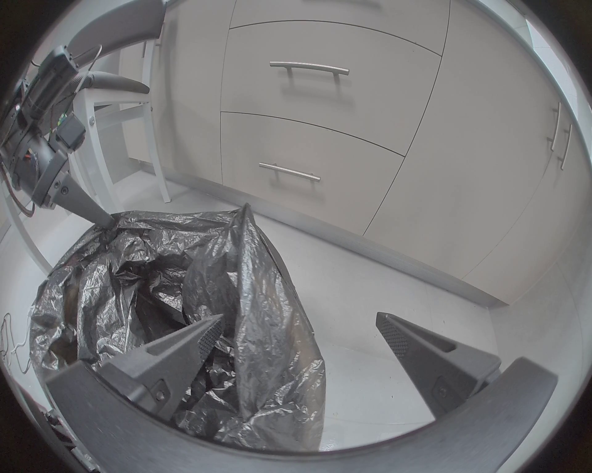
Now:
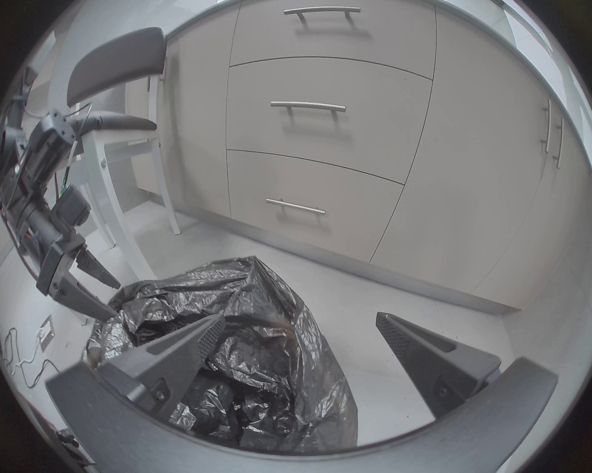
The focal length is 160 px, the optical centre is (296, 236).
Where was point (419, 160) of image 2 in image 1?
[421, 133]
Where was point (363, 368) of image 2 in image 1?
[349, 343]
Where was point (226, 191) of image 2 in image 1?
[219, 155]
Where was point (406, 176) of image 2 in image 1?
[407, 148]
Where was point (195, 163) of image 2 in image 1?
[188, 127]
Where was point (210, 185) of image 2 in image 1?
[202, 150]
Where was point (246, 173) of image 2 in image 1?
[240, 136]
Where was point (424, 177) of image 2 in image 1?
[425, 152]
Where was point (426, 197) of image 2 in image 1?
[426, 173]
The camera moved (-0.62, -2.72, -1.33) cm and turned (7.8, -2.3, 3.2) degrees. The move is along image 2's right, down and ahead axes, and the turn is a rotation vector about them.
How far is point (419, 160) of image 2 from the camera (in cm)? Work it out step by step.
In image 1: (421, 133)
Lens distortion: too large to triangulate
Depth ≈ 25.3 cm
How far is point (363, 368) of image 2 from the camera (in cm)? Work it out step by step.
In image 1: (349, 343)
Lens distortion: too large to triangulate
Depth ≈ 28.6 cm
